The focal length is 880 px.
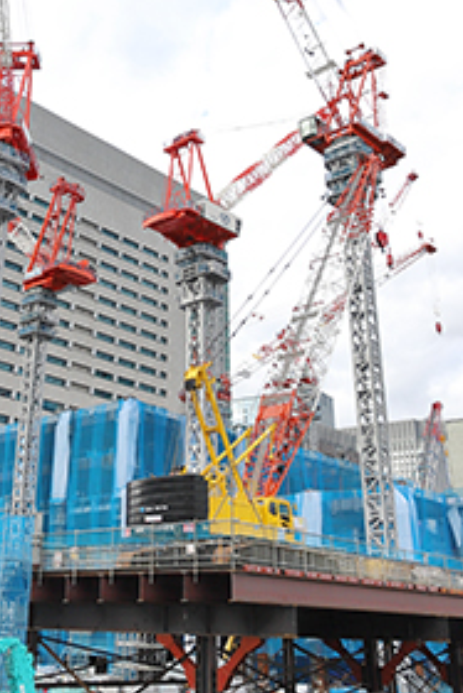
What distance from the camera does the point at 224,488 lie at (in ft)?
123

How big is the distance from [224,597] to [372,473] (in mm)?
32141

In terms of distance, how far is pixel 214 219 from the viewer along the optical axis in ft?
233

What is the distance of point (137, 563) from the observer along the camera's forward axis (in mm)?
29243

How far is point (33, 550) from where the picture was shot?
32214mm

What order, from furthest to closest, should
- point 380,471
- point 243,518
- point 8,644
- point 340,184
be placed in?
point 340,184 → point 380,471 → point 243,518 → point 8,644

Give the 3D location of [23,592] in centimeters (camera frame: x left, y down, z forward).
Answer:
(700, 807, 3060)

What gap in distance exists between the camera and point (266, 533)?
34.0 m

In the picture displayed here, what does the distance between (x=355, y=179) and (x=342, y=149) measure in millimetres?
2692

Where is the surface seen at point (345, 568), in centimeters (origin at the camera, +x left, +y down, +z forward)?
(-388, 749, 3238)

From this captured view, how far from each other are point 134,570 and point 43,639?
8174 mm

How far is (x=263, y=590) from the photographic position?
28193 mm

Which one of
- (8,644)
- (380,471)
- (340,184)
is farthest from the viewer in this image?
(340,184)

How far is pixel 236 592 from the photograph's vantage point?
2718cm

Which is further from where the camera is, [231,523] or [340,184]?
[340,184]

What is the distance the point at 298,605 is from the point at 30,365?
55334 millimetres

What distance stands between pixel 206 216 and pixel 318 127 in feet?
37.7

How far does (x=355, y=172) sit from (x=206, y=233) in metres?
13.0

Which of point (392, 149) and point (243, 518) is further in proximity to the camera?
point (392, 149)

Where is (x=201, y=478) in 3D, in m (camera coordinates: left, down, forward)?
(1.09, 4.50, 31.84)

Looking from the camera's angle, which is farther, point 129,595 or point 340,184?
point 340,184

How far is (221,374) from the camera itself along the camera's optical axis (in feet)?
254

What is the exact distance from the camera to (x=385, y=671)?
139 ft
